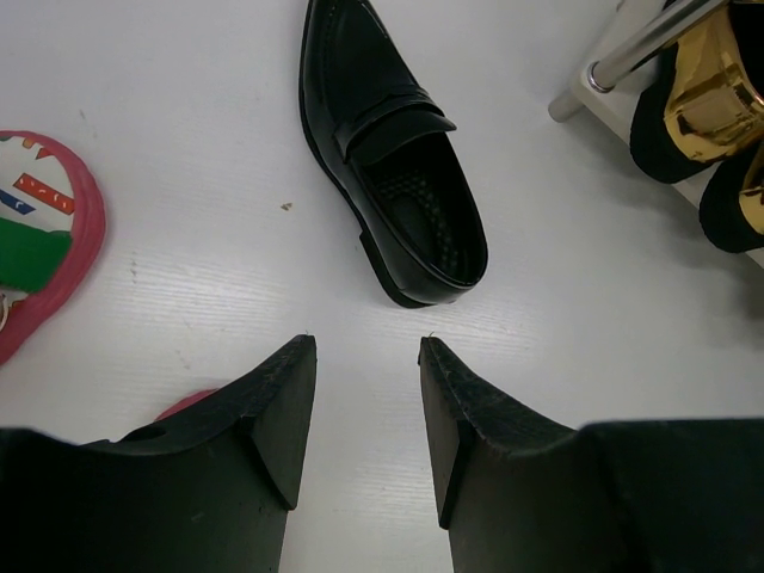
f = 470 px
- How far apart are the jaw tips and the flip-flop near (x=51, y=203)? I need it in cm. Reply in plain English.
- Roughly 30.7 cm.
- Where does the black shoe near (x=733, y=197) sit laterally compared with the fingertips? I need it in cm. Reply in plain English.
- About 31.4 cm to the right, I think.
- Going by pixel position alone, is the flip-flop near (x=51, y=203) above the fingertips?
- Yes.
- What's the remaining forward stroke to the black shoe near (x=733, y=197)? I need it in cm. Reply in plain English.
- Looks like 24.0 cm.
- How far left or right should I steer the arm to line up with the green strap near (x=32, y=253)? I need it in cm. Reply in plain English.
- Should be 23.4 cm to the left.
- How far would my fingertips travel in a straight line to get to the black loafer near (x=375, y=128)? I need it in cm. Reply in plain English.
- My estimate: 24.4 cm.
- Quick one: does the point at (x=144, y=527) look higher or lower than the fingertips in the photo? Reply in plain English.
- In the photo, the point at (x=144, y=527) appears lower than the fingertips.
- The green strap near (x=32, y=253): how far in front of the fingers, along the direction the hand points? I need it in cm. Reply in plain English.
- Around 13.9 cm forward.
